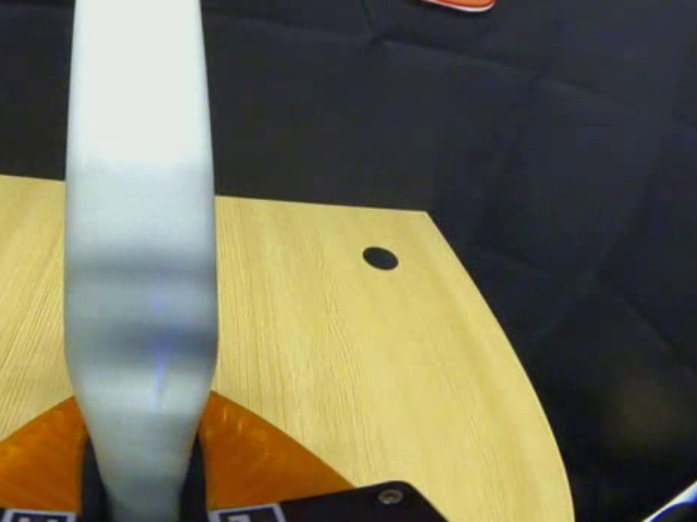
Estimate depth: point (93, 321). I need it in centimetres. No need to be exact.
Its depth is about 9 cm.
Can you tell if point (306, 330) is closer to the camera than point (132, 379)?
no
From this vantage point, how far off is point (142, 488)? I need it in centimetres. No need to be exact.
Maybe 9 cm.
If you measured from the camera, would point (402, 185) or point (161, 300) be closer?
Point (161, 300), by the look of it.
Looking at this photo, what's the depth of the broom at pixel (138, 193)? I need it in centimetres. No need to be exact.
Somewhere near 9 cm.
how far away is point (306, 330) from the broom at pixel (138, 193)
I need it in centimetres. No need to be exact.
My estimate is 33 cm.
